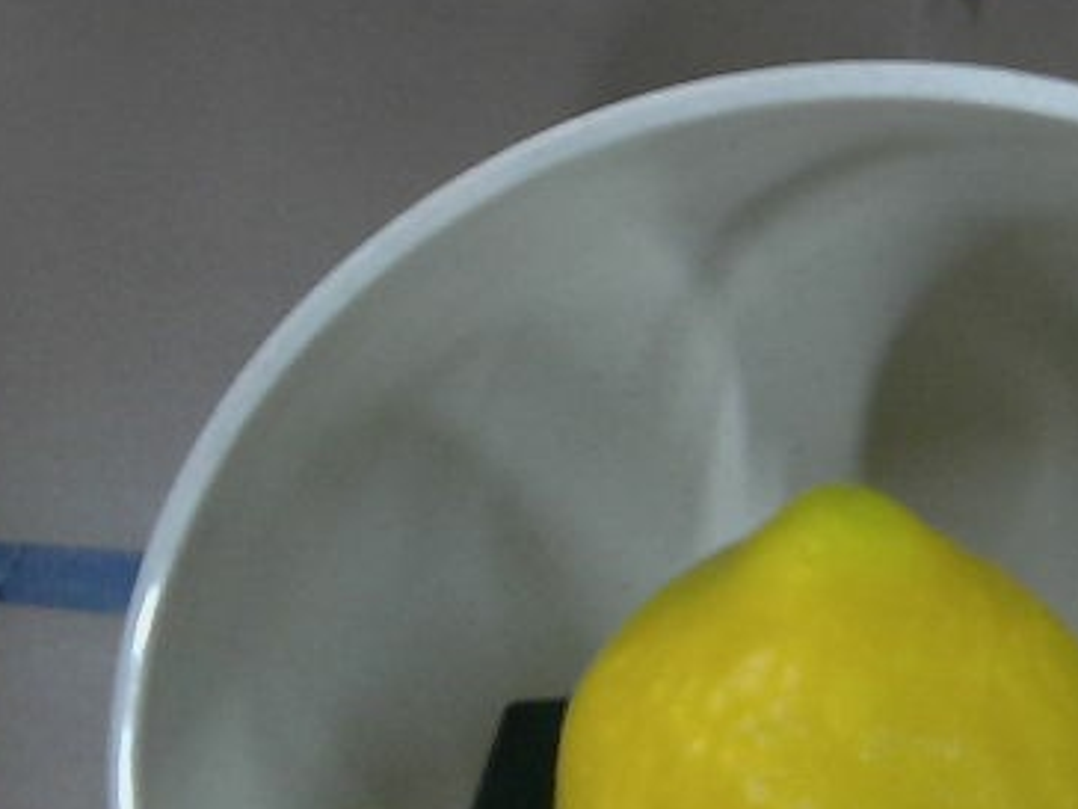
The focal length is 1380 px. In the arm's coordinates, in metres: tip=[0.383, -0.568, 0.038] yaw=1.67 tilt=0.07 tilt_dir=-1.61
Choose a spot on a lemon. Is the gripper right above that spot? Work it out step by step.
Lemon: at (857, 742)
Going straight down, the gripper lands at: (823, 624)
Error right in the picture ≈ 0.003 m
Error up in the picture ≈ 0.022 m (as if seen from straight overhead; perspective puts the point's pixel below the landing spot)
Picture right, in the arm's axes = (cos(yaw), sin(yaw)) = (cos(1.67), sin(1.67)) = (-0.099, 0.995)
Picture up, in the arm's axes = (-sin(yaw), cos(yaw)) = (-0.995, -0.099)
Move = error right × picture right + error up × picture up = 0.003 × (-0.099, 0.995) + 0.022 × (-0.995, -0.099) = (-0.022, 0.001) m
New position = tip + move = (0.383, -0.568) + (-0.022, 0.001) = (0.361, -0.567) m
Length of the move = √((-0.022)² + 0.001²) = 0.022 m
Lined up (within 0.02 m)? 0.022 ≥ 0.02, so no
